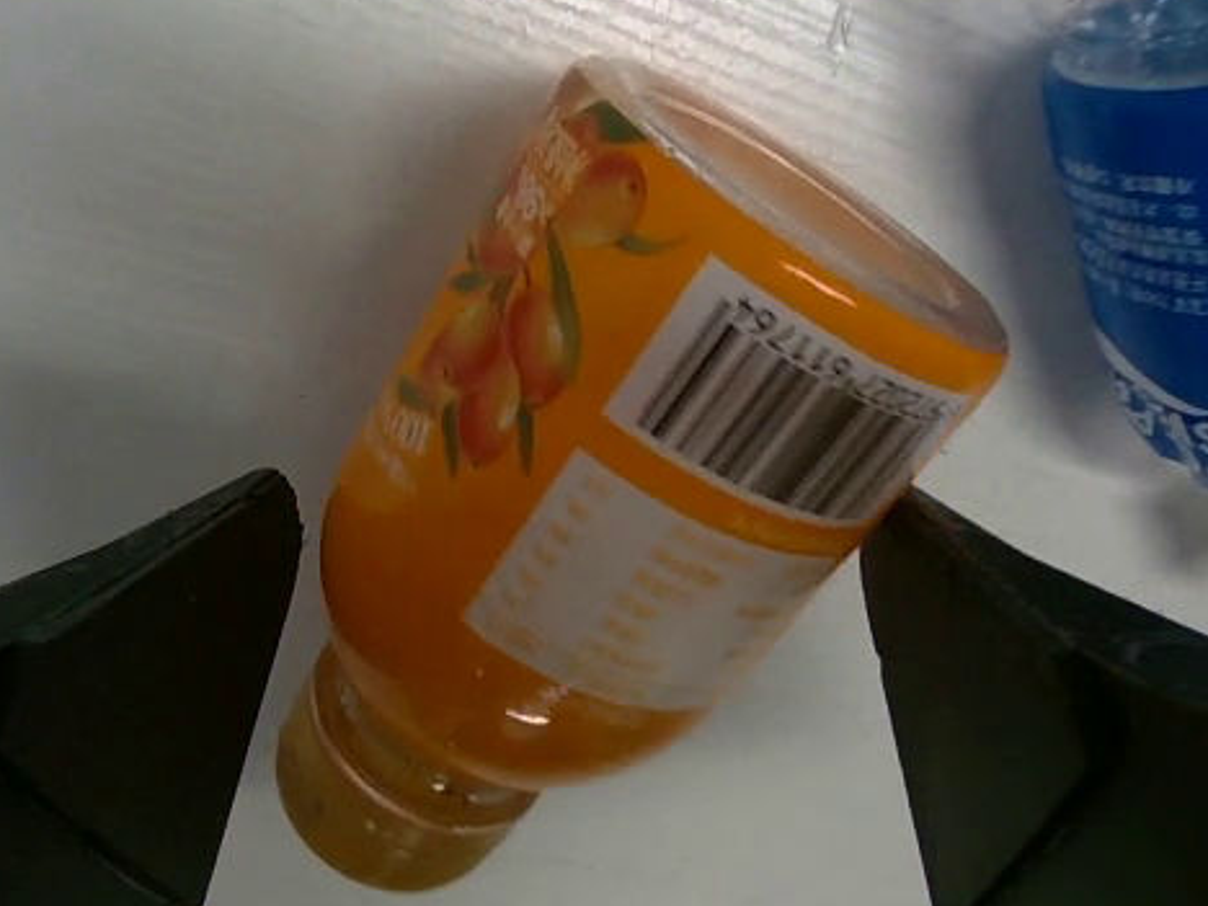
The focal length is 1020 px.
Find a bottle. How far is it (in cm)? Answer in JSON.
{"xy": [685, 362], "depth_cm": 9.7}
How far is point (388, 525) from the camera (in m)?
0.115
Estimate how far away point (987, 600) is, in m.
0.097
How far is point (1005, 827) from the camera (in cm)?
9.3
